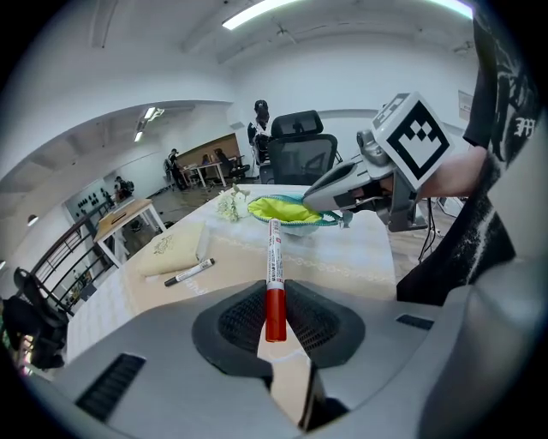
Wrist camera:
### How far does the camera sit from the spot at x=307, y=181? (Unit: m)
0.987 metres

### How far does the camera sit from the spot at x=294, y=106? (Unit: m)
2.379 metres

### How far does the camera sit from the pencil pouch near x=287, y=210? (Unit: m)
0.201 metres

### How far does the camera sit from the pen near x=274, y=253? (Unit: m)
0.133 metres

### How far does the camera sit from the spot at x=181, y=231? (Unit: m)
0.380 metres

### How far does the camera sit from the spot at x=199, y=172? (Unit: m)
4.100 metres

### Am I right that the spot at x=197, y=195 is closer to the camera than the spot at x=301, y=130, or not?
no

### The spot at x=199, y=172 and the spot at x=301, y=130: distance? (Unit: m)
4.436 metres

